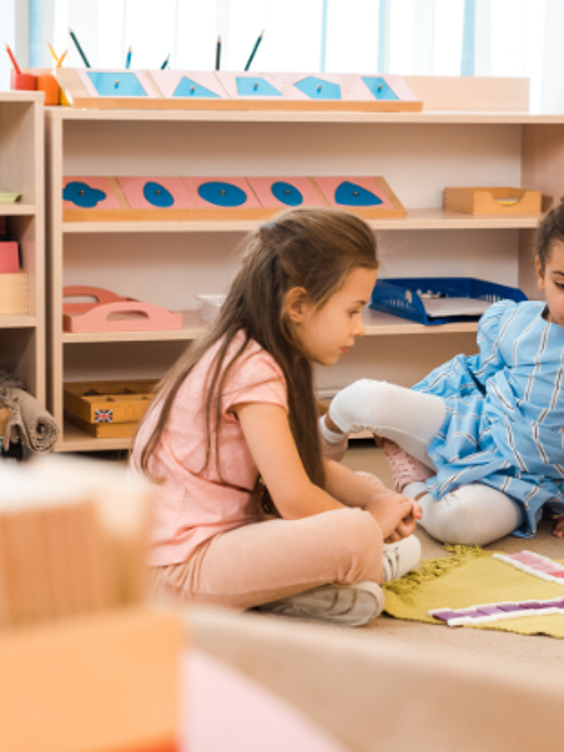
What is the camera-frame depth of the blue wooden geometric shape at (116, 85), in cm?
268.9
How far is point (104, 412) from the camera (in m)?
2.611
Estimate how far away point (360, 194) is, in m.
2.877
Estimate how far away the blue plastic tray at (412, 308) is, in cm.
302.3
